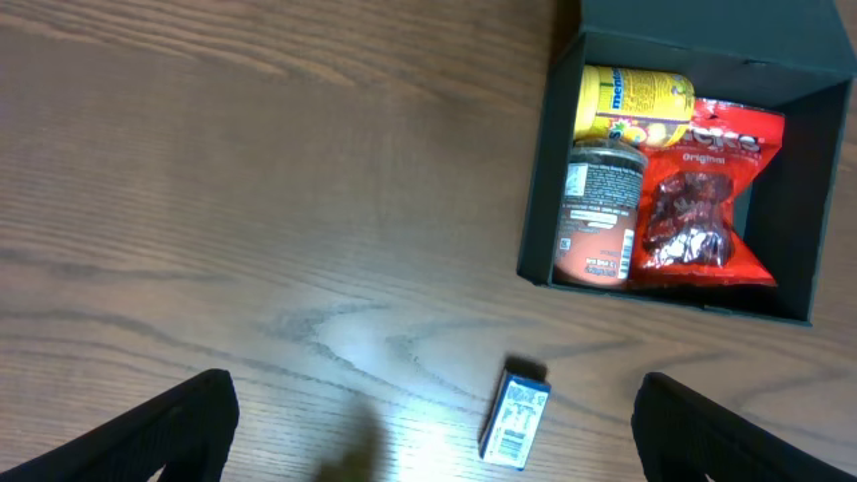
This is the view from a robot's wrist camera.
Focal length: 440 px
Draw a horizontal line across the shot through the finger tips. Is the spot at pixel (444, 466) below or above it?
In the shot, the spot at pixel (444, 466) is below the finger tips.
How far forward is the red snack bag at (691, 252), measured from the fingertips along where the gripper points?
It's 8.9 in.
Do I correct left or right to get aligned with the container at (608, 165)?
Going by the photo, right.
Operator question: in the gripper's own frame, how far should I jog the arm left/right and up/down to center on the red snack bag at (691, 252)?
Move the gripper 8.0 in to the right and 3.3 in down.
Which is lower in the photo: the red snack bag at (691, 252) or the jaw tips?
In the photo, the jaw tips appear lower than the red snack bag at (691, 252).
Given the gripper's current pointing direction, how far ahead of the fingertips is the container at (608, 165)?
I'd say 9.1 in.
